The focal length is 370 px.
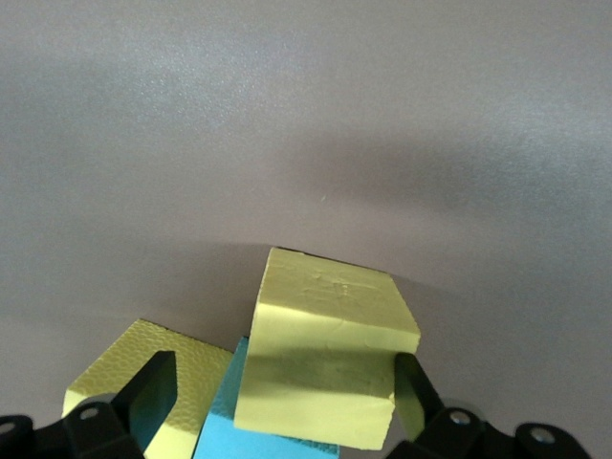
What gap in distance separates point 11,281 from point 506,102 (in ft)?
0.916

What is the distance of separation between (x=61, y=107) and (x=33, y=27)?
3.6 cm

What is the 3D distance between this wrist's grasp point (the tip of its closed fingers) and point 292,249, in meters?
0.062

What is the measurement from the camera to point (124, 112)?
18.1 cm

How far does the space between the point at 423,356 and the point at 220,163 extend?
0.150 m

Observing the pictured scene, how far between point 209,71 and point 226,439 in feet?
0.541

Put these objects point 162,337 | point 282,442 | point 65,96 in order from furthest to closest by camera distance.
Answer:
point 162,337, point 65,96, point 282,442

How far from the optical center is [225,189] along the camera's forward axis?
18.8 cm

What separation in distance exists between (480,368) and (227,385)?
0.451 ft

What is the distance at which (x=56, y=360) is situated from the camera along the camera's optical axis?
226 mm

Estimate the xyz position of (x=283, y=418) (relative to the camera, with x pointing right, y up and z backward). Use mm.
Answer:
(-10, -74, -148)

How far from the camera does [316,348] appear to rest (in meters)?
0.140

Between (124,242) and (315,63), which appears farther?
(124,242)

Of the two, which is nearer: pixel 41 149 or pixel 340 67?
pixel 340 67

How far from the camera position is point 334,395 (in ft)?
0.477

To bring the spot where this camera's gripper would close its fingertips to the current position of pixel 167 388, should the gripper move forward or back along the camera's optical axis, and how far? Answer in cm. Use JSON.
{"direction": "back", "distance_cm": 2.0}

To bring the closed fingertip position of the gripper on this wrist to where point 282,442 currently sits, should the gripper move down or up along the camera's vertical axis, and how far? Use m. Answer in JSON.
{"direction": "down", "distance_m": 0.026}

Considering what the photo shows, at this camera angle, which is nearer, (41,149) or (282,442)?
(282,442)

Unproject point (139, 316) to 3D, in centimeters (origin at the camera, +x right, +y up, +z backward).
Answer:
(-9.8, -4.8, -21.3)

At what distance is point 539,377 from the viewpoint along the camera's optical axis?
0.667 feet

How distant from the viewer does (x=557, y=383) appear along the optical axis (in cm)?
20.4

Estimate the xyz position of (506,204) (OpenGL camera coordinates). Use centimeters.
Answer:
(9.6, 1.4, -17.9)

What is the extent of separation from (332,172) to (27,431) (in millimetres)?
145

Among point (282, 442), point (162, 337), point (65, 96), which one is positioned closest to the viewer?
point (282, 442)

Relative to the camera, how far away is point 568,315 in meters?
0.192

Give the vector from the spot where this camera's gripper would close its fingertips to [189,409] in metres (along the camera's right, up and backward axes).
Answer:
(-0.045, -0.019, -0.006)

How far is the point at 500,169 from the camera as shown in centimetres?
17.4
